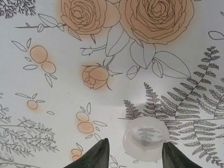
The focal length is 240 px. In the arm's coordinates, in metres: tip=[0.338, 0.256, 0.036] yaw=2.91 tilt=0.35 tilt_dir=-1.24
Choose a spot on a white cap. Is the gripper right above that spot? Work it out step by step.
White cap: at (147, 138)
Where the gripper would land: (141, 125)
Gap right in the image ≈ 0.004 m
Gap up in the image ≈ -0.011 m
Image right, in the arm's axes = (cos(yaw), sin(yaw)) = (cos(2.91), sin(2.91)) = (-0.973, 0.230)
Image up, in the arm's axes = (-sin(yaw), cos(yaw)) = (-0.230, -0.973)
Move = gap right · image right + gap up · image up = 0.004 · (-0.973, 0.230) + (-0.011) · (-0.230, -0.973) = (-0.001, 0.012) m
New position = tip + move = (0.338, 0.256) + (-0.001, 0.012) = (0.337, 0.268) m
Length of the move = √((-0.001)² + 0.012²) = 0.012 m
Lined up (within 0.02 m)? 0.012 < 0.02, so yes
